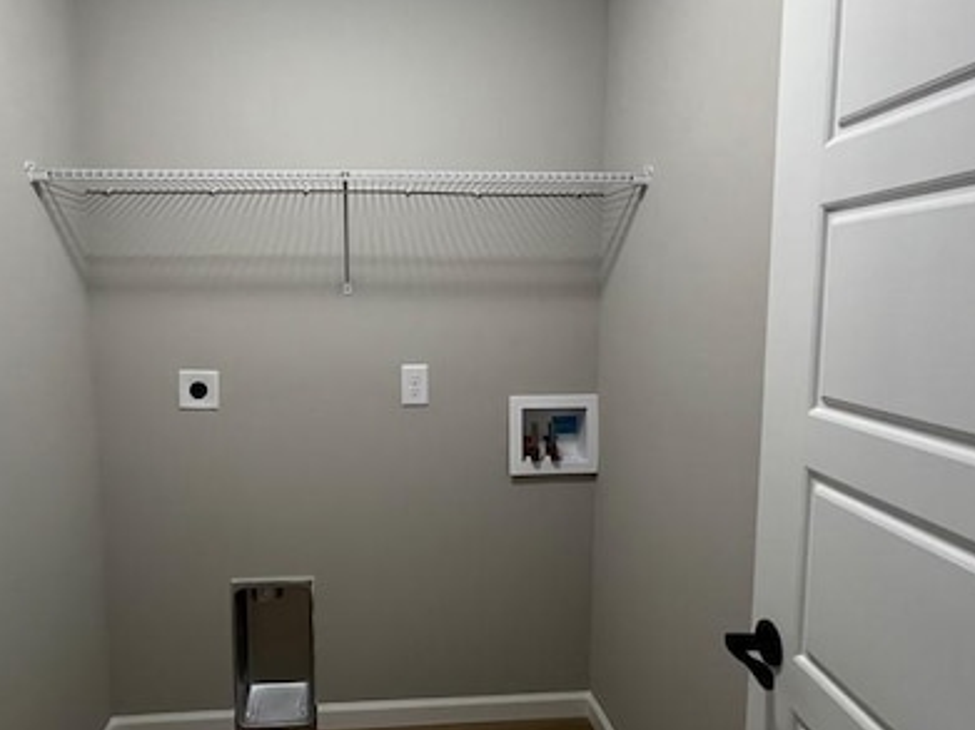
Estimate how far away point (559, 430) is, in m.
2.07
